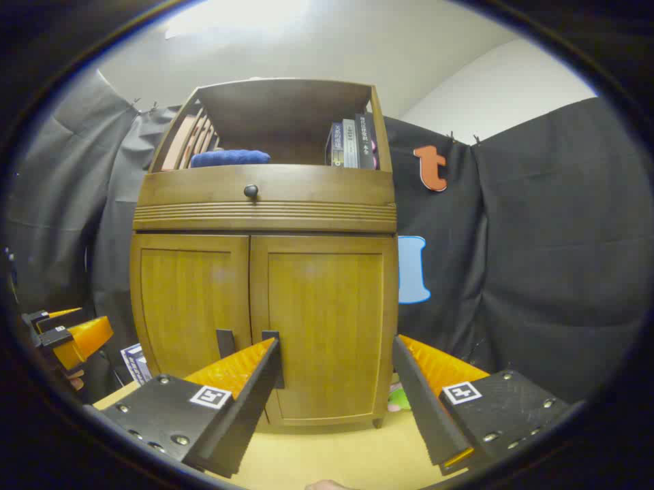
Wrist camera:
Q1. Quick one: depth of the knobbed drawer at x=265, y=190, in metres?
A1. 0.38 m

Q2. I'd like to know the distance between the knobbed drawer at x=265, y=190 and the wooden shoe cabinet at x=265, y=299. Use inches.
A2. 9 in

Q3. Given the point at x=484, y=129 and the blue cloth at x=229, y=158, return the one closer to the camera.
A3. the blue cloth at x=229, y=158

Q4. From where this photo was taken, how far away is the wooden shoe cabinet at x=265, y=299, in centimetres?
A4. 36 cm

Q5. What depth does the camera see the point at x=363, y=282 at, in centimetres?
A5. 39 cm

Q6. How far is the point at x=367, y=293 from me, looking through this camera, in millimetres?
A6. 385 mm

